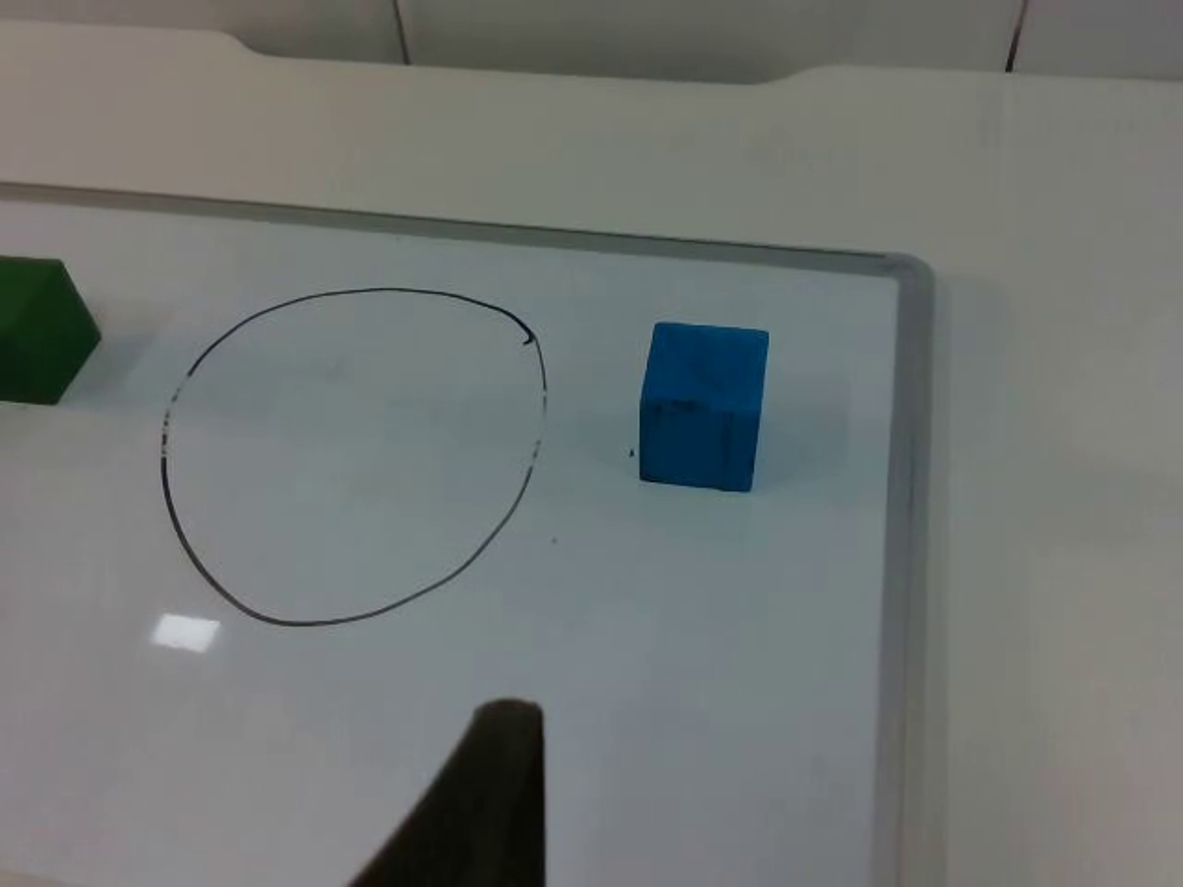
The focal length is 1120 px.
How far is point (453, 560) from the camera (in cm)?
46.3
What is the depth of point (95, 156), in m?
0.689
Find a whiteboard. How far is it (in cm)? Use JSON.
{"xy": [366, 442], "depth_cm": 51.0}
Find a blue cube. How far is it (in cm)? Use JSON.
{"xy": [705, 374], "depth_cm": 45.1}
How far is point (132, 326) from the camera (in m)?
0.574
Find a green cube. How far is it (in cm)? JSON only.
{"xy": [47, 324], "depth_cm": 52.7}
